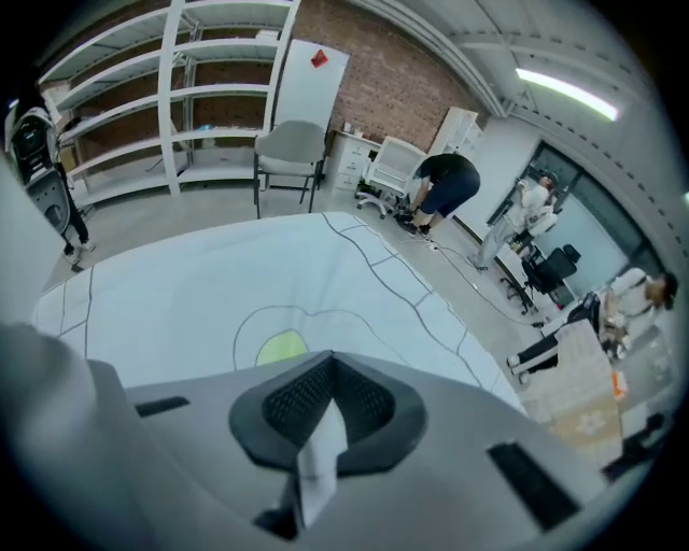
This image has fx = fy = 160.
From the camera, how far is the point at 429,250? Answer in metres.
1.64 m
From the camera, how far is the point at 290,214? Answer in metres.
1.38 m
From the camera, how far is the point at 477,287? Answer in metres.
1.48 m
From the camera, how far is the point at 210,211? Answer in metres.
1.16 m
